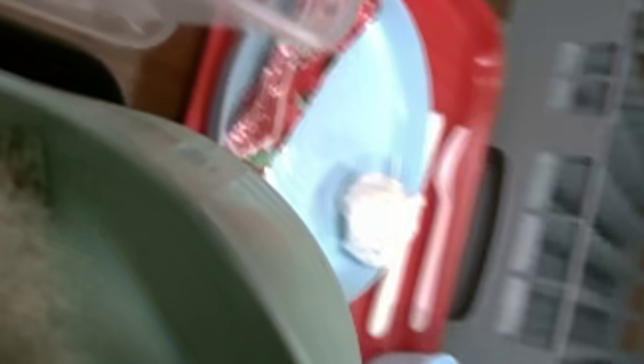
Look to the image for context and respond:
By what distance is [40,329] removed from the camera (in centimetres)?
14.3

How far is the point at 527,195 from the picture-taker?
0.512 meters

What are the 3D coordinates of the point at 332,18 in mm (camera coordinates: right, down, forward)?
(4, -49, 197)

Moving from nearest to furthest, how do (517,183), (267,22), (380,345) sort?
(267,22), (380,345), (517,183)

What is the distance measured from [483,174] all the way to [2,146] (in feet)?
1.483

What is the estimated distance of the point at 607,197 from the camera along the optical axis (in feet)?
2.365

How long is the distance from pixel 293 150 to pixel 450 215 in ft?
0.633

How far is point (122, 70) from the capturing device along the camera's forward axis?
262mm

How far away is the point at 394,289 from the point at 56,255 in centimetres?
32.6

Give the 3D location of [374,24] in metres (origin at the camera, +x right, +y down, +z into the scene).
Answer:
(0.031, -0.091, 0.379)

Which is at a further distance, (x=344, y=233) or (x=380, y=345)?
(x=380, y=345)

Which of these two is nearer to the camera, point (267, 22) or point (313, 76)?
point (267, 22)

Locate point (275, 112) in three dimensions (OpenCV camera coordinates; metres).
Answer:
(-0.022, -0.033, 0.315)

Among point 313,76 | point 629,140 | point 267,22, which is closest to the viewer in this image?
point 267,22

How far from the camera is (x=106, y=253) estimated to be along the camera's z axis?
5.44 inches

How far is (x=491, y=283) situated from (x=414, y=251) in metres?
0.085

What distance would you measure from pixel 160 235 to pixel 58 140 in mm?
26

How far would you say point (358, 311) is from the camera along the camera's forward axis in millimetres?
420

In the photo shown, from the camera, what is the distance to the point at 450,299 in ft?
1.727

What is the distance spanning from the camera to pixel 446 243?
1.619ft

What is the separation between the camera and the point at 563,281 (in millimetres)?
484

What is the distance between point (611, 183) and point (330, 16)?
63.3 centimetres

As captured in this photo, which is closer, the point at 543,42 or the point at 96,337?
the point at 96,337
